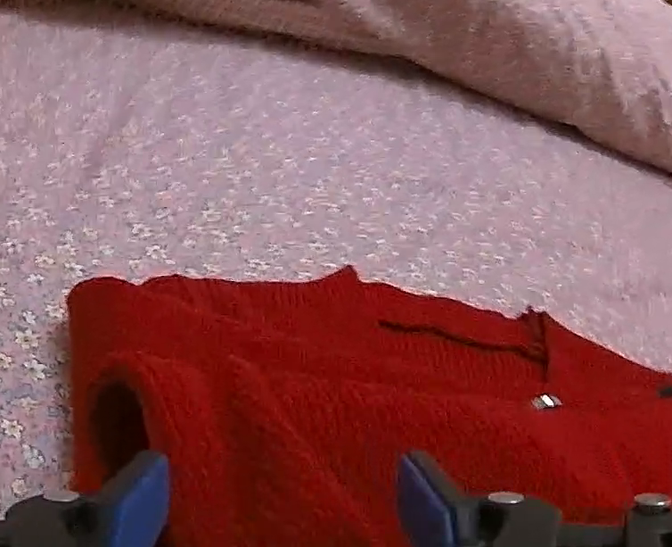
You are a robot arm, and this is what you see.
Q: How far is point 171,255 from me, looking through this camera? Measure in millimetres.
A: 371
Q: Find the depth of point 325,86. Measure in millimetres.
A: 612
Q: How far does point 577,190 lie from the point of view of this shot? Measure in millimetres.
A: 674
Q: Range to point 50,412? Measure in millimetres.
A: 263
